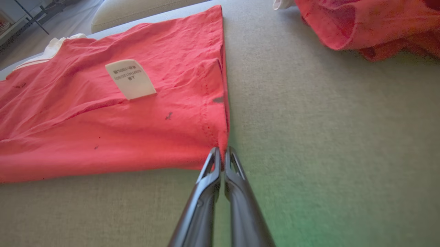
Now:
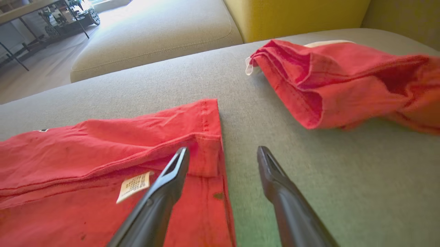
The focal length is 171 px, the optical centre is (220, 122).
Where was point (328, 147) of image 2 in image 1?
[355, 76]
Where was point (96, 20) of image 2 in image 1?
out of view
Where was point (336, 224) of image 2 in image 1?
[355, 139]
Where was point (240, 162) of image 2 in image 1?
[263, 88]
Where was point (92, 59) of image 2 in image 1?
[112, 11]
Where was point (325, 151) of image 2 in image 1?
[351, 79]
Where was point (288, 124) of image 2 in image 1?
[315, 56]
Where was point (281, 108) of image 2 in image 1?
[308, 41]
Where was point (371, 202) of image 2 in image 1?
[394, 123]
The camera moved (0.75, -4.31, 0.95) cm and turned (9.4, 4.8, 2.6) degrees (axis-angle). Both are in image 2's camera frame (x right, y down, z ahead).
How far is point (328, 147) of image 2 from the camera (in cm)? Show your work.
Same point in image 1: (355, 76)
Lens distortion: small
Corrected for the turn = (355, 76) rotated by (-9.4, -4.8, -2.6) degrees = (328, 102)
Disparity in y = 102 - 147 = -45 px
Pixels from centre = 102 - 122 = -20 px
Depth = (focal length × move down - pixels from centre × move ahead) / disparity = (171 × (-4.31) - (-20) × 0.95) / (-45) = (-737.01 - (-19)) / (-45) = -718.01 / (-45) = 16.0 cm
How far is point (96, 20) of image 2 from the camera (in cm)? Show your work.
Same point in image 1: out of view, so can't triangulate
Depth ≈ 227.7 cm
